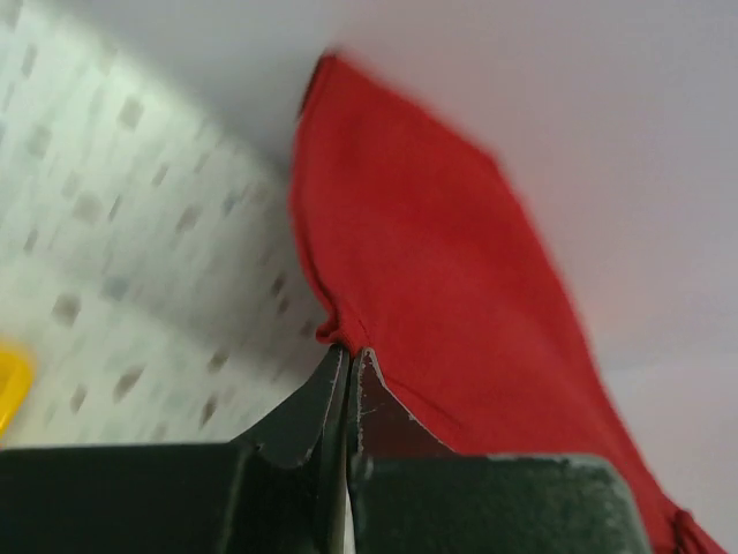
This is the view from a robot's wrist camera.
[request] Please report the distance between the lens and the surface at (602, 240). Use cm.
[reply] Roughly 61 cm.
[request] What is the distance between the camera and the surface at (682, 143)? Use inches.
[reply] Its depth is about 18 in.
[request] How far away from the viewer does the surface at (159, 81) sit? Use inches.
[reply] 19 in, roughly.
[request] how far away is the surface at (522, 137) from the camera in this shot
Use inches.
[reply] Depth: 19 in.
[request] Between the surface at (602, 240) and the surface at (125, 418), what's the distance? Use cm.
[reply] Somewhere around 59 cm.
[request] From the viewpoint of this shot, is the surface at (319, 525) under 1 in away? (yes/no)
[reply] no
